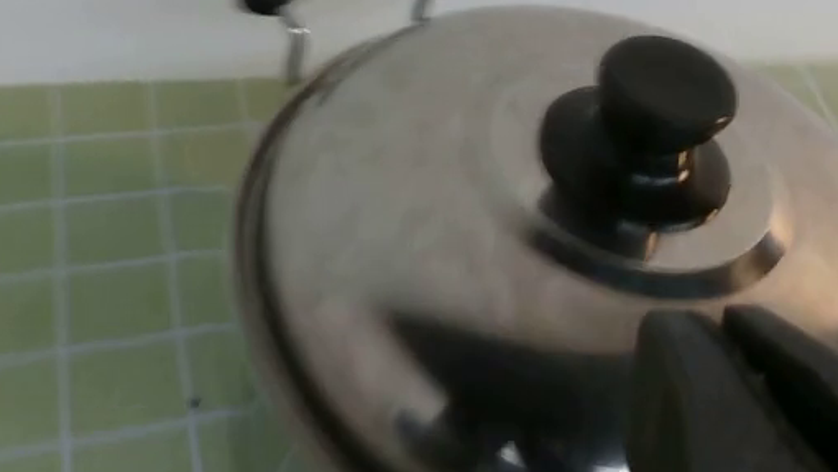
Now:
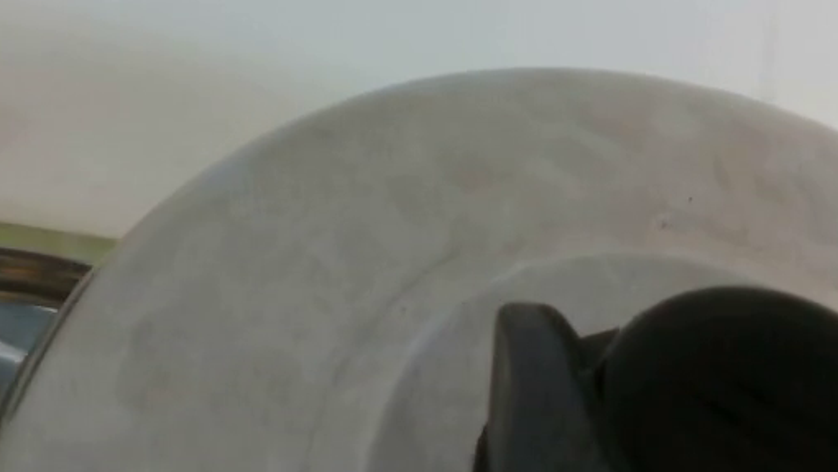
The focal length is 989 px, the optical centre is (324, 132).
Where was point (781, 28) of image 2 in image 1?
out of view
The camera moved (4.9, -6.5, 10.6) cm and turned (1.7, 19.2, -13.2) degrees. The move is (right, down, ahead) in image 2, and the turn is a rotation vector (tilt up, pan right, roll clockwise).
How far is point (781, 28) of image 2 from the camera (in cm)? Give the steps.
Same point in image 1: out of view, so can't triangulate
Depth ≈ 50.0 cm
